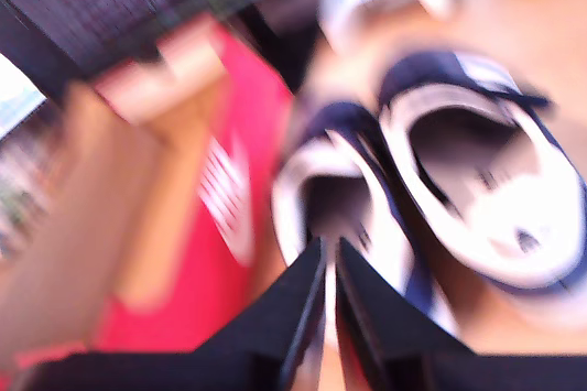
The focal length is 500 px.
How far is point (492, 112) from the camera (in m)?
0.27
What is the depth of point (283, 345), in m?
0.08
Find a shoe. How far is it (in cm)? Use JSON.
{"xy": [492, 182], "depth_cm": 30.7}
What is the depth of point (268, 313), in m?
0.09
